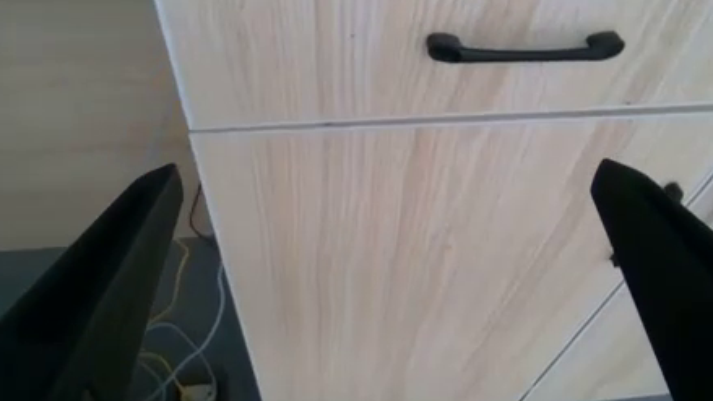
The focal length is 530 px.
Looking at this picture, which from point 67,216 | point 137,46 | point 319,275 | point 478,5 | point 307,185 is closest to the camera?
point 478,5

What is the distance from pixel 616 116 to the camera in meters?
0.42

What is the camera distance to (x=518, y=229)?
0.56 meters

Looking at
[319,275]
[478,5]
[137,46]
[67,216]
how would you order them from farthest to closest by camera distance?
1. [67,216]
2. [137,46]
3. [319,275]
4. [478,5]

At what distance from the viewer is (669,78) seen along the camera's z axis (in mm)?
398

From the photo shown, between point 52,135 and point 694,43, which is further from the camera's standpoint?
point 52,135

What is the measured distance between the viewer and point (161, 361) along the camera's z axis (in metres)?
1.10

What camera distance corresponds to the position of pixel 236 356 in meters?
1.11

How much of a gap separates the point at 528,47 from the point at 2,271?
1.26 m

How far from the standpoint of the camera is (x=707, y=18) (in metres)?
0.35

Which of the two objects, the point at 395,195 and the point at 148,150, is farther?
the point at 148,150

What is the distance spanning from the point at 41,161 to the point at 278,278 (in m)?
0.80

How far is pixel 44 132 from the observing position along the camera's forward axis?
3.405 ft

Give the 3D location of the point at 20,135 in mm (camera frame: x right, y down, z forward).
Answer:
(-665, -128, 1037)

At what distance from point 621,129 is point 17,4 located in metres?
0.88

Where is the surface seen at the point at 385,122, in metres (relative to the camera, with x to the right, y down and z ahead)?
(0.020, -0.055, 0.382)

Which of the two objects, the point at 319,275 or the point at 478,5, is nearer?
the point at 478,5

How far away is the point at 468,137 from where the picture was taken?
0.41 m

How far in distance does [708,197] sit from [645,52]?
0.28m

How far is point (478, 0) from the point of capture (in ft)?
1.00

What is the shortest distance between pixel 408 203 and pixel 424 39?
0.626 ft

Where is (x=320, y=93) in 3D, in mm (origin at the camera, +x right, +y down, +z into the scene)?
(-24, -69, 347)

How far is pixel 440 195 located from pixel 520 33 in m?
0.18
